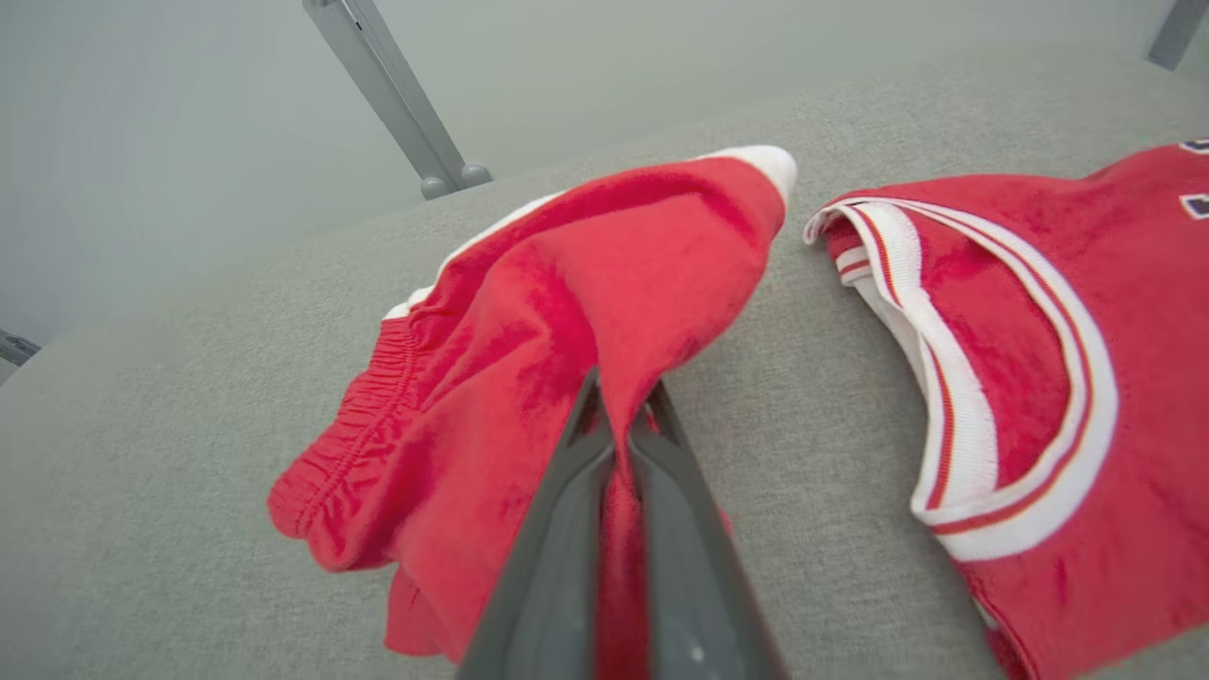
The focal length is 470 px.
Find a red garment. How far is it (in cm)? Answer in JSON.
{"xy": [606, 280], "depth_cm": 10.1}
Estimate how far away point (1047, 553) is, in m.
0.12
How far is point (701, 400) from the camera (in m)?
0.20
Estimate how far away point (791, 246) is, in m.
0.24
